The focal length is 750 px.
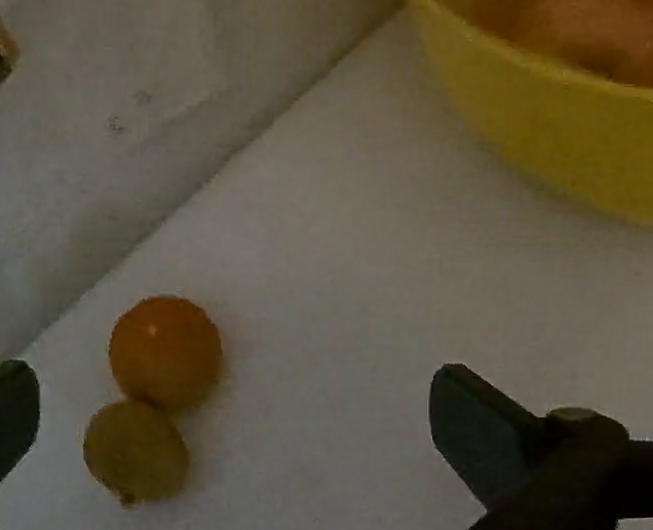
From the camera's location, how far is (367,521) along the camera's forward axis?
0.191 metres

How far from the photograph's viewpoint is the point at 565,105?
15.1 centimetres

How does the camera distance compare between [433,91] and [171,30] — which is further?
[433,91]

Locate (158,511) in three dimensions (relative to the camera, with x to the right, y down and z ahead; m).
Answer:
(-0.046, 0.071, 0.201)

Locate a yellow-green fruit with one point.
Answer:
[137,451]

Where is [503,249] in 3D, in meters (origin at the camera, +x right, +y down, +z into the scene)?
(0.054, -0.004, 0.224)

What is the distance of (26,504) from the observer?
0.207 m

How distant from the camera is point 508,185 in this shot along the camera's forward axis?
0.769ft

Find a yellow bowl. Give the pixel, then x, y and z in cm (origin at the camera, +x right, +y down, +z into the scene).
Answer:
[607, 147], at (6.4, -2.5, 16.1)

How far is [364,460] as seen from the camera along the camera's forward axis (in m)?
0.200

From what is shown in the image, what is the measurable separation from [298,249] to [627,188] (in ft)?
0.341

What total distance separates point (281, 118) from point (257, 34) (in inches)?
1.45

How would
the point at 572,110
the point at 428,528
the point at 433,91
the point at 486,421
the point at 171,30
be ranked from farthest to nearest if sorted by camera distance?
the point at 433,91 > the point at 171,30 > the point at 428,528 > the point at 572,110 > the point at 486,421

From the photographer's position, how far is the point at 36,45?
0.177 m

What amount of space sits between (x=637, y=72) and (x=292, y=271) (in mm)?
118

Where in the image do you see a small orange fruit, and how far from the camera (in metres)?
[165, 351], 0.203 metres

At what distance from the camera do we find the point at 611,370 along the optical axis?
0.652ft

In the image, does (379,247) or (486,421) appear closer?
(486,421)

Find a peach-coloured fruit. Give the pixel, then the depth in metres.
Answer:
(607, 17), 0.178 metres

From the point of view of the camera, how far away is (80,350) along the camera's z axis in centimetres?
23.2

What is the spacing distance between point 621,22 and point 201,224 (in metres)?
0.148
